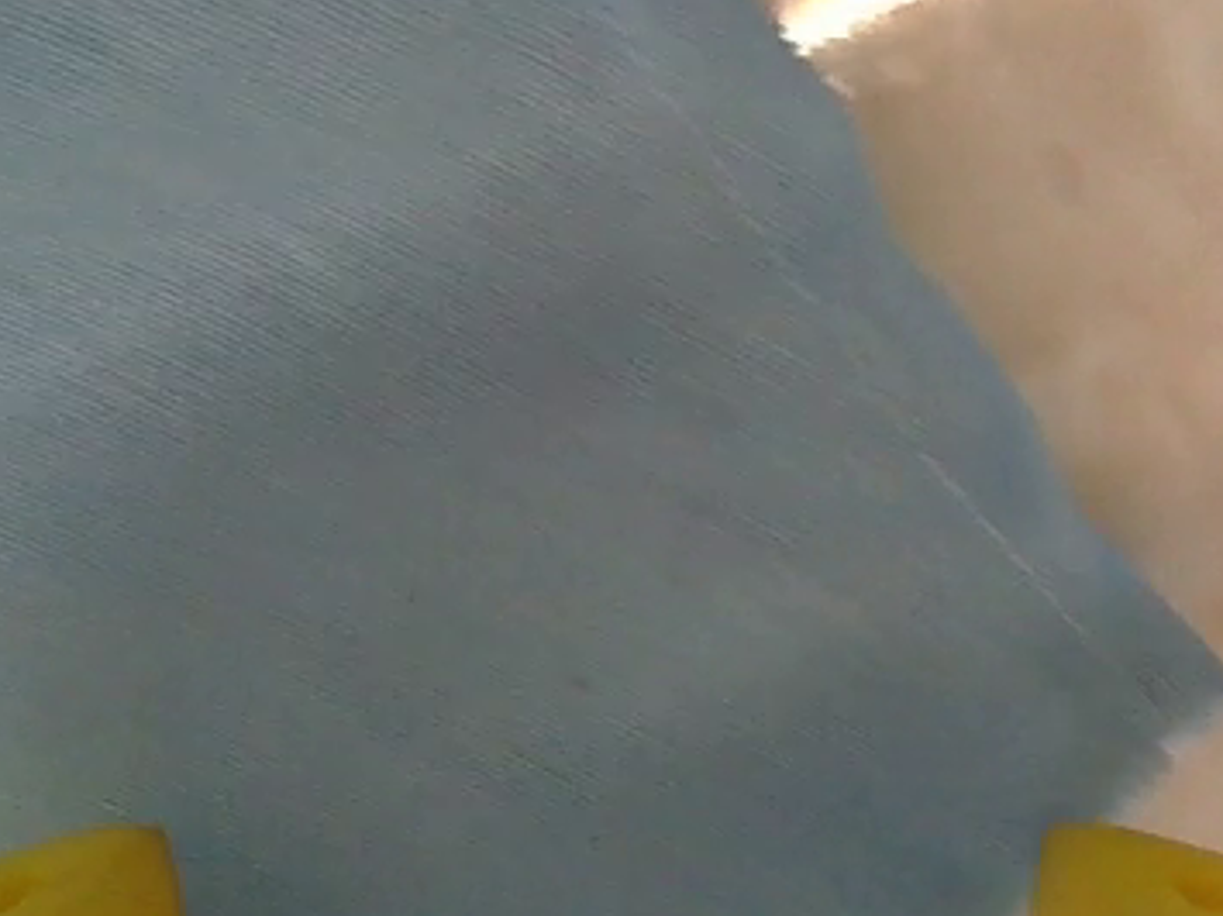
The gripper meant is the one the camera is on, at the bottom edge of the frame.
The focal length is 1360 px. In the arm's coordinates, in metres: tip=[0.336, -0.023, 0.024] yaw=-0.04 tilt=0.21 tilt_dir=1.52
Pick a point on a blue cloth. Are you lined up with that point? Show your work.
Blue cloth: pixel (204, 308)
Going straight down, the gripper lands at: (607, 793)
Gap right in the picture ≈ -0.029 m
Gap up in the picture ≈ 0.039 m
Picture right, in the arm's axes = (cos(yaw), sin(yaw)) = (cos(-0.04), sin(-0.04)) = (0.999, -0.040)
Picture up, in the arm's axes = (-sin(yaw), cos(yaw)) = (0.040, 0.999)
Move = gap right × picture right + gap up × picture up = -0.029 × (0.999, -0.040) + 0.039 × (0.040, 0.999) = (-0.027, 0.040) m
Target = tip + move = (0.336, -0.023) + (-0.027, 0.040) = (0.309, 0.017) m
Length of the move = √((-0.027)² + 0.040²) = 0.048 m
Lined up (within 0.02 m)? 0.048 ≥ 0.02, so no
